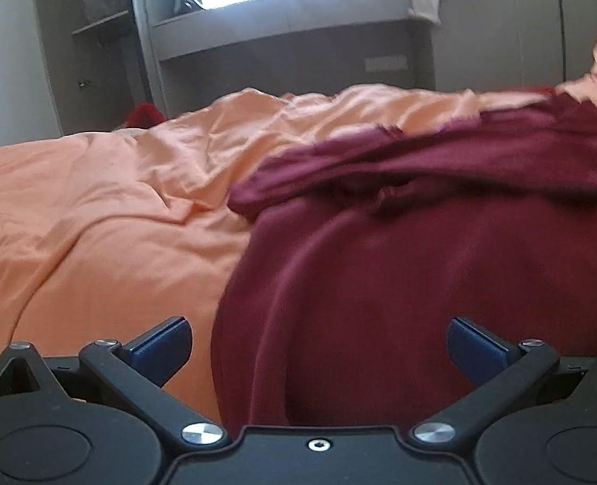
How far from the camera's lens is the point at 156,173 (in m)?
0.638

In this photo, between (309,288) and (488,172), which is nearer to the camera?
(309,288)

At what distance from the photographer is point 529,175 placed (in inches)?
9.85

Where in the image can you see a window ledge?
[315,11]

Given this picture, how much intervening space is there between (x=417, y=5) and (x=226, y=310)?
1802 mm

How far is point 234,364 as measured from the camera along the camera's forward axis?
208 millimetres

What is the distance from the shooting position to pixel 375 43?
2.144 metres

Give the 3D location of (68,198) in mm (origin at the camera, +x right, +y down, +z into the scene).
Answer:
(-358, -64, 538)

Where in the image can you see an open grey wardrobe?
(86,1)

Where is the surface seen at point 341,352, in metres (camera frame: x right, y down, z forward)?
(0.022, 0.058, 0.202)

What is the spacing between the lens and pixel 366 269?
0.235 metres

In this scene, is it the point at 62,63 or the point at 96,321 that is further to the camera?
the point at 62,63

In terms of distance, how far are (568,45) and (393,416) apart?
2.207 metres

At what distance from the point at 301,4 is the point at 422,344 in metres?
1.867

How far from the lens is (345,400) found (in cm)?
19.0

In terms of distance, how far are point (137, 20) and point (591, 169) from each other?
1.911 meters

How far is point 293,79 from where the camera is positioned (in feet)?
7.567

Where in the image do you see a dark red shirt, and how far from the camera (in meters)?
[464,262], 0.217 meters

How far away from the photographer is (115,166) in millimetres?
685

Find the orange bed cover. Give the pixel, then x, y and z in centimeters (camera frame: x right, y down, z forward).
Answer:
[66,218], at (-23.5, -2.2, 35.2)
